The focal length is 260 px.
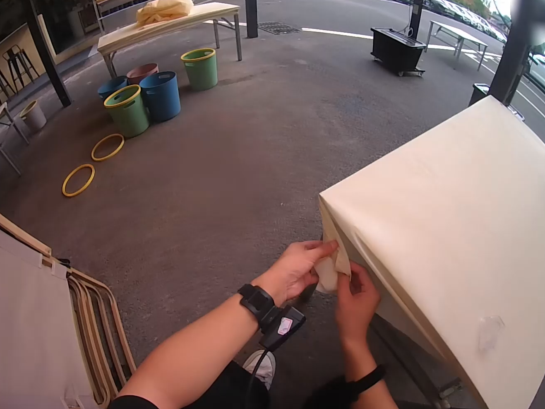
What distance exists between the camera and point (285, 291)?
0.356 meters

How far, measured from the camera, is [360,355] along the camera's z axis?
0.322m

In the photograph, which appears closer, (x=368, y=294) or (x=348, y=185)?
(x=368, y=294)

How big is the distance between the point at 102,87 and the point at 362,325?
2078 mm

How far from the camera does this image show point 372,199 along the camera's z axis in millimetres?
398

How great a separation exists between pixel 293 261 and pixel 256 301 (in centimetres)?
8.5

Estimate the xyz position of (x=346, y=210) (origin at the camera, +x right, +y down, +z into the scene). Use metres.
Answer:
(0.115, 0.009, 0.384)

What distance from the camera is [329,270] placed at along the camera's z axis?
415 mm

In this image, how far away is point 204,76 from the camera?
1686 millimetres

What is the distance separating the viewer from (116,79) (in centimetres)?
149.8

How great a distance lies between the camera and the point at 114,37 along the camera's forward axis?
1.475 meters

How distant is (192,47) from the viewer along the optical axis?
257.3 centimetres

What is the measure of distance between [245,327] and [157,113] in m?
1.545

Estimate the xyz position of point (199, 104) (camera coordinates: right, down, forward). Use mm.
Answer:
(-513, -716, 1662)

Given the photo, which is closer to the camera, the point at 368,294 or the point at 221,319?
the point at 221,319

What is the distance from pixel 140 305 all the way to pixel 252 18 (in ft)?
10.495

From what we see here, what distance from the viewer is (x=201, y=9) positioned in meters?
1.672

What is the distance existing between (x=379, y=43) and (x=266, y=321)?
106.96 inches

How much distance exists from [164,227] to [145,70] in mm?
1316

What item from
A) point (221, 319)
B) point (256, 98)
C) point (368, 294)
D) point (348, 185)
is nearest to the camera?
point (221, 319)

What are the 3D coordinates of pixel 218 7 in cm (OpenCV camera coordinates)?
(-45.6, -177.6, 172.9)

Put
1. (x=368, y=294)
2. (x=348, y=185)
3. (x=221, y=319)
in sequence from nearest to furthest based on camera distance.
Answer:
(x=221, y=319) → (x=368, y=294) → (x=348, y=185)
